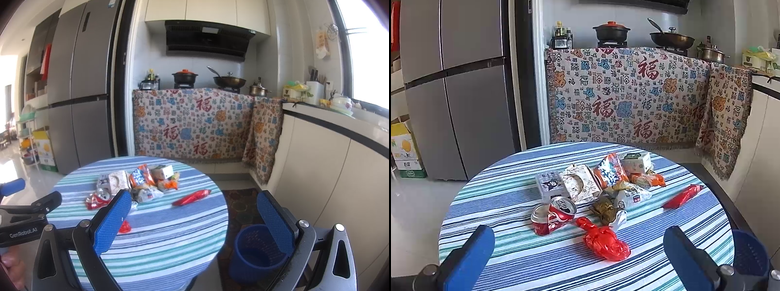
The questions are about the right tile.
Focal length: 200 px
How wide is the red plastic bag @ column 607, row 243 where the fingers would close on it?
48 millimeters
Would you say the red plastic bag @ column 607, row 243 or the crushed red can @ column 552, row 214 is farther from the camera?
the crushed red can
